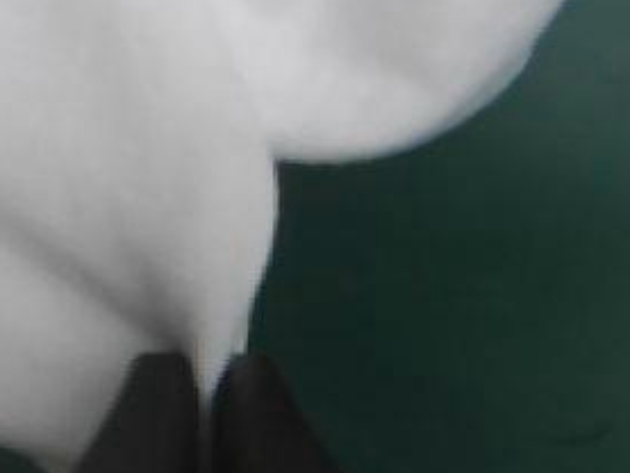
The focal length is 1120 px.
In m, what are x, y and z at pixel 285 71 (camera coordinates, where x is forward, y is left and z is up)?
(0.145, 0.004, 0.021)

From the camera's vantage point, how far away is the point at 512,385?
0.165 m

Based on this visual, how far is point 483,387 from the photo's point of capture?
0.165 meters

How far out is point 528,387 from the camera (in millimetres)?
165

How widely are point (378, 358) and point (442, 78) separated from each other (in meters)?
0.042

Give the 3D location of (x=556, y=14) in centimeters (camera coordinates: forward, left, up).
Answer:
(15.3, -3.2, 3.0)

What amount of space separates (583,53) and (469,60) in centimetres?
1.7

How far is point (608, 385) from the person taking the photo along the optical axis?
0.164 meters

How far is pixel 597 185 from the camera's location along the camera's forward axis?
15.8 centimetres

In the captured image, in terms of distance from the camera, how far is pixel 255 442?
0.324 ft

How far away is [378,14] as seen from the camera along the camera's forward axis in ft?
0.471

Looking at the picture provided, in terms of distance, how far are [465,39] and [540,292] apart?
3.9 centimetres

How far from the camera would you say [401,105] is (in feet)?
0.487

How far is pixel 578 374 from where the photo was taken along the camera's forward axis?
0.539 feet

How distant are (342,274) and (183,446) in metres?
0.065

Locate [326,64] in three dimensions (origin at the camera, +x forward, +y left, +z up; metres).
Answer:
(0.146, -0.002, 0.022)
